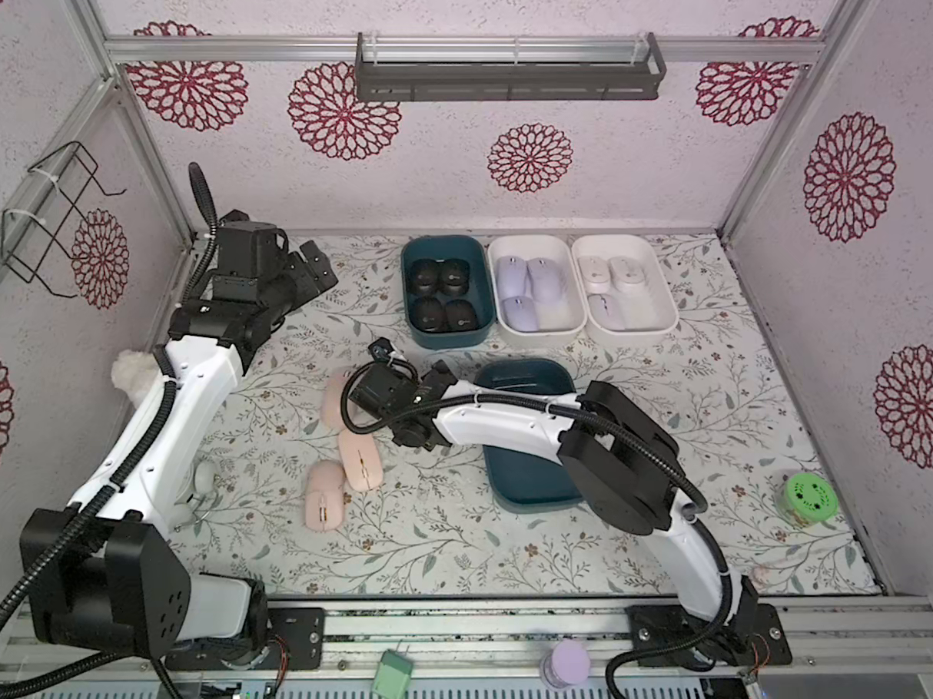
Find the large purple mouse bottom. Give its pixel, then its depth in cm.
(548, 277), 112.1 cm
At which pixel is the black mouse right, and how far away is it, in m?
(420, 274), 1.130 m
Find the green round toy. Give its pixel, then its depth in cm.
(808, 498), 83.0 cm
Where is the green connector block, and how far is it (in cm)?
(394, 670), 71.1 cm
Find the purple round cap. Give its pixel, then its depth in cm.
(565, 664), 65.8 cm
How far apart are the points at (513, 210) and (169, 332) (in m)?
0.850
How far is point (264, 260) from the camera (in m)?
0.627
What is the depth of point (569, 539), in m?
0.841
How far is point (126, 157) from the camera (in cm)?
105.9
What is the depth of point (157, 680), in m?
0.706
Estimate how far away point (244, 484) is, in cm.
89.3
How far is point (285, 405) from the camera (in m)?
0.976
